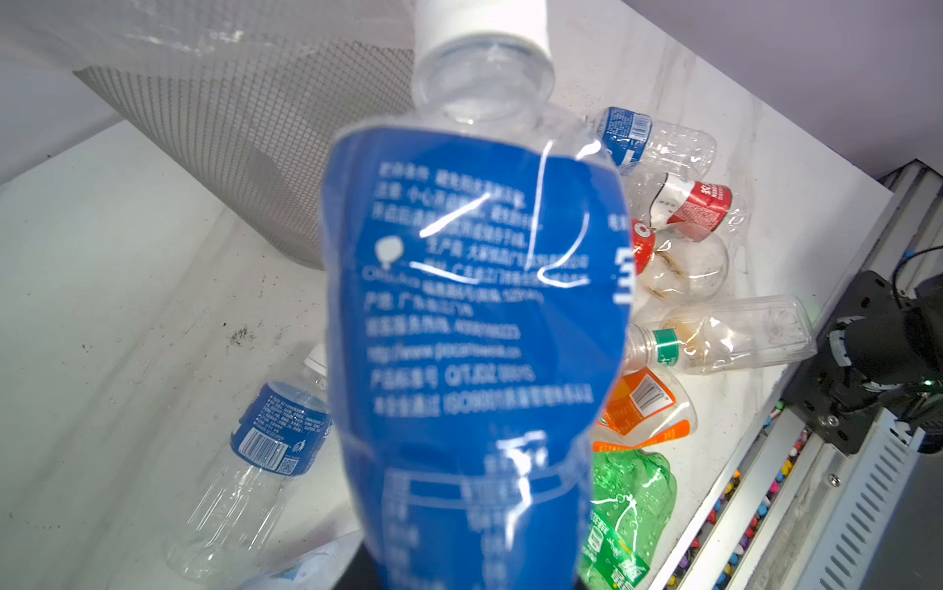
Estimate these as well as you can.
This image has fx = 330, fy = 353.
Write the position of the blue label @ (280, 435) relative to the camera as x, y, z, in cm, using the axes x right, y down, z forward.
(-13.4, 9.9, 24.3)
The camera defines the axes x right, y down, z forward. What's the position of the bottle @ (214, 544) relative to it in cm?
(-20.2, 19.3, 26.9)
